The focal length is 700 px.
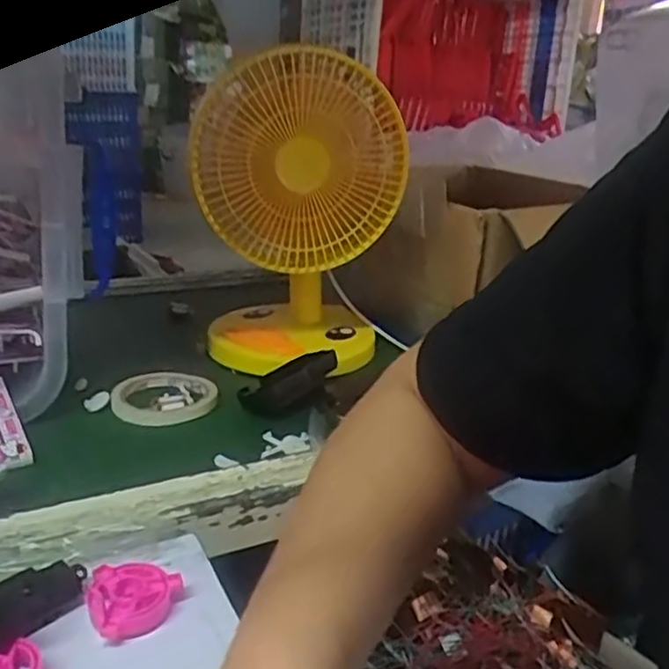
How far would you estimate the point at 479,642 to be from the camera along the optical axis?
68.9 centimetres

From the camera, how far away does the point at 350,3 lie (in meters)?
1.79

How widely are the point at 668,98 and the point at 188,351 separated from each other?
94.2 cm

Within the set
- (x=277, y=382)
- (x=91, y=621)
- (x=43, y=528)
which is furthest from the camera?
(x=277, y=382)

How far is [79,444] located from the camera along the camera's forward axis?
2.024 ft

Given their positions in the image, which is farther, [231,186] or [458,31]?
[458,31]

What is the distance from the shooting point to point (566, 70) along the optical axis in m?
2.45

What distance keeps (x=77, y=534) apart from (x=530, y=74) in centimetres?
236.6

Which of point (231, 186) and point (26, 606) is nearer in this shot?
point (26, 606)

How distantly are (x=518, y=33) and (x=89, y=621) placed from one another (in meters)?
2.42

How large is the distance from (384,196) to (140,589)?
18.29 inches

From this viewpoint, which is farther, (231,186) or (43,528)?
(231,186)

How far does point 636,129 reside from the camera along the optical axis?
1189 mm

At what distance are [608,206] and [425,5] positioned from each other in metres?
1.97

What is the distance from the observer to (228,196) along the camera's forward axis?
27.37 inches

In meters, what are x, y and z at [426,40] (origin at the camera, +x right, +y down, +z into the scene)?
(0.270, -0.862, 2.057)

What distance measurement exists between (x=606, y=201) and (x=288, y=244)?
0.45 meters

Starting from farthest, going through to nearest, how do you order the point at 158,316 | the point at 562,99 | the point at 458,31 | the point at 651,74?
the point at 562,99 > the point at 458,31 > the point at 651,74 > the point at 158,316

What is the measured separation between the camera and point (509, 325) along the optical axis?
1.211ft

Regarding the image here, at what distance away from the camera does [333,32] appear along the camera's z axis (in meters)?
1.73

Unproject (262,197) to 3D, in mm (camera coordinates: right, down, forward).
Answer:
(-77, -147, 752)

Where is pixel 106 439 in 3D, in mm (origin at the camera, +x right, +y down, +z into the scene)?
(-205, 94, 629)

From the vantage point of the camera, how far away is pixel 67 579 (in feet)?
1.38
